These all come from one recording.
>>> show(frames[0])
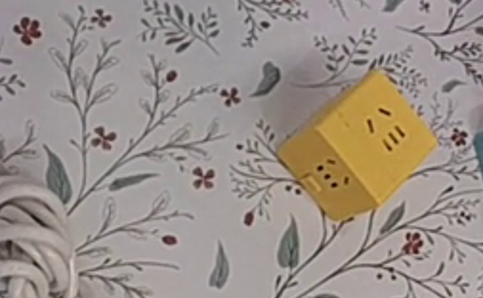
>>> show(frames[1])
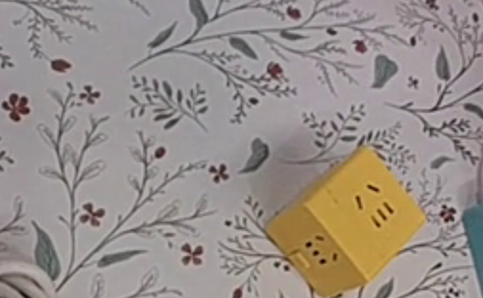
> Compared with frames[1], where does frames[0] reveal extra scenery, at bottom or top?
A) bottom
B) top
A) bottom
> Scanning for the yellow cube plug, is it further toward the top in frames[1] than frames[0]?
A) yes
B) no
B) no
